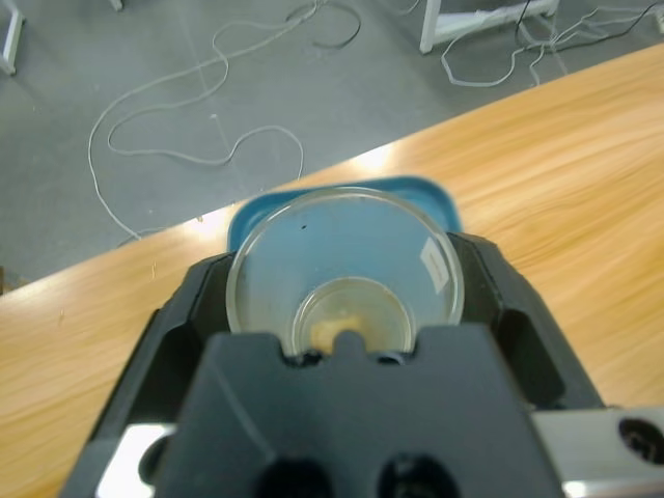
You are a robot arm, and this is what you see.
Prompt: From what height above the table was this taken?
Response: 20.4 centimetres

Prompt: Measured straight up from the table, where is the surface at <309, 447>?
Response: 15.6 centimetres

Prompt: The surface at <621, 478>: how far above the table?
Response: 15.2 centimetres

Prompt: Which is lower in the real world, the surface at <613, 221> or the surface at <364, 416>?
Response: The surface at <613, 221>

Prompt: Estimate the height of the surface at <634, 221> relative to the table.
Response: 0.0 centimetres

